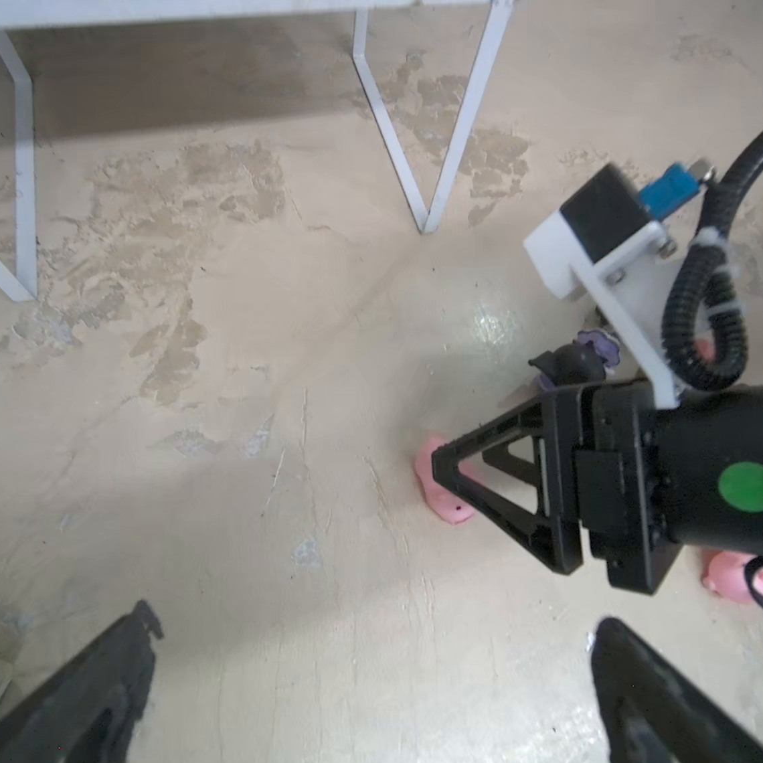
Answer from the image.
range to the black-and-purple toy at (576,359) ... 0.292 m.
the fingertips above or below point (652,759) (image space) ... Above.
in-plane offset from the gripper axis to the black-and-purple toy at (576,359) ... Right by 0.136 m, down by 0.028 m.
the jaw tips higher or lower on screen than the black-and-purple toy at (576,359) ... Lower.
